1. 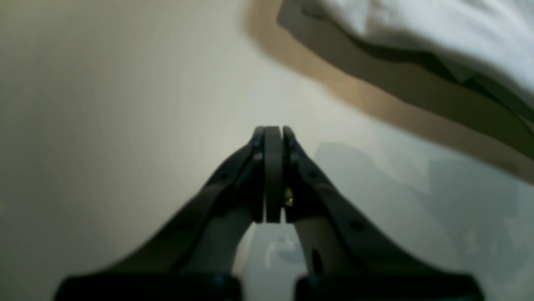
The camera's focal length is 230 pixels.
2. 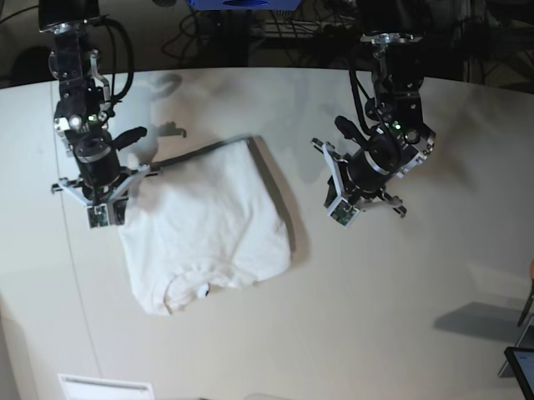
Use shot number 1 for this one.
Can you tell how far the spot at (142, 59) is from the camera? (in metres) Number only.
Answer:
0.213
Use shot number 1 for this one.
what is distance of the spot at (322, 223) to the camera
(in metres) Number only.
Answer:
0.071
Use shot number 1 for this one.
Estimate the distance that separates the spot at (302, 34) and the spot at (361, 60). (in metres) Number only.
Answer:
0.049
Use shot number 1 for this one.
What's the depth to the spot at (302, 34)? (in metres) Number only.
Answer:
0.173
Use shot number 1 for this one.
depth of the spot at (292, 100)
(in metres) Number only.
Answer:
0.174
